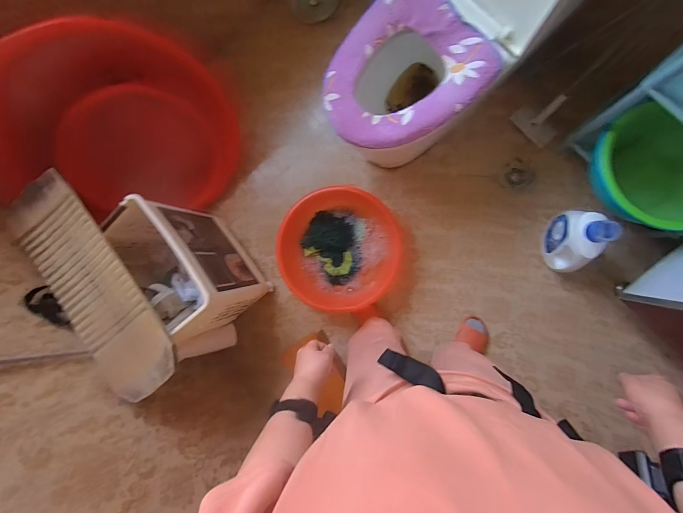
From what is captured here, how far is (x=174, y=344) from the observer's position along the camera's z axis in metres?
0.85

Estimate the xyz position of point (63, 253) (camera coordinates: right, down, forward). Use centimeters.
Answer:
(-75.4, -0.8, 91.8)

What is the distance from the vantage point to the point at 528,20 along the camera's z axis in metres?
0.76

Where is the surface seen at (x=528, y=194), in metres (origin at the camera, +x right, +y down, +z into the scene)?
(0.671, -0.222, 1.221)

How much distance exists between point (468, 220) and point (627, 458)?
0.92 meters

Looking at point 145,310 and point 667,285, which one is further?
point 667,285

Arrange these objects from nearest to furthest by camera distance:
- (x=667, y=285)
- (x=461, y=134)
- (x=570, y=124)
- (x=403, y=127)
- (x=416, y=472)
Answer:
(x=416, y=472) → (x=403, y=127) → (x=667, y=285) → (x=570, y=124) → (x=461, y=134)

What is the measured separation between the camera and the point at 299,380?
0.52 m

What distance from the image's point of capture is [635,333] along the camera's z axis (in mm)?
1148

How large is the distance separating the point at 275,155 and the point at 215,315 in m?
0.69

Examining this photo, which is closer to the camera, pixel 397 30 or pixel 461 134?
pixel 397 30

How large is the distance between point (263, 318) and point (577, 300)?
1.13m

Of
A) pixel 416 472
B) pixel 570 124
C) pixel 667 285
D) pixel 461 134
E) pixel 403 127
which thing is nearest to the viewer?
pixel 416 472

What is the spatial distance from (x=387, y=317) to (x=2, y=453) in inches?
40.49

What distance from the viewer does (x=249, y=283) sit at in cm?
119.9

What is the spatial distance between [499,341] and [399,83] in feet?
3.09

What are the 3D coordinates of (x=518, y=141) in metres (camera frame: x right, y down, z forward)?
(0.616, -0.401, 1.179)

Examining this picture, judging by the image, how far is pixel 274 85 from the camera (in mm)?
1325

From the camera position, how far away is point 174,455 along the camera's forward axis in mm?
915

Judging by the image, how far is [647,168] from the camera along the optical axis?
104.0 centimetres

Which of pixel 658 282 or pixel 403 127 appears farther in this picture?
pixel 658 282

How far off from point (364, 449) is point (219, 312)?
0.88m

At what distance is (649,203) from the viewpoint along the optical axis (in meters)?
1.05
